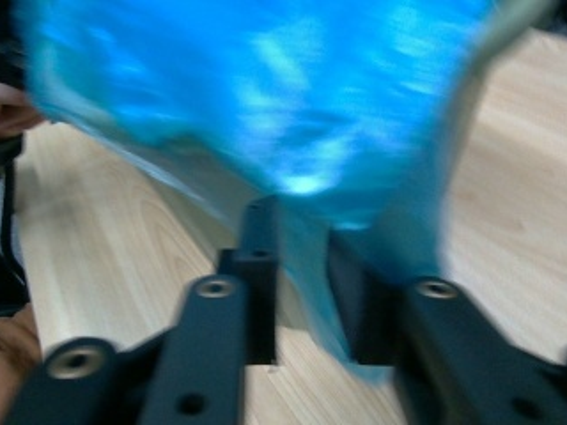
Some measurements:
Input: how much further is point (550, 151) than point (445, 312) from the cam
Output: 26.7 centimetres
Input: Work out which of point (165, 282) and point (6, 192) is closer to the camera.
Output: Point (165, 282)
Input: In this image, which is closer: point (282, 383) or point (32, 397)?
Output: Point (32, 397)
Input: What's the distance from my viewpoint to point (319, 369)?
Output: 25.0 centimetres
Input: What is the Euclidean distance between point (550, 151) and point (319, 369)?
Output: 26.7 centimetres
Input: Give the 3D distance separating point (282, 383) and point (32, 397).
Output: 21.8 centimetres
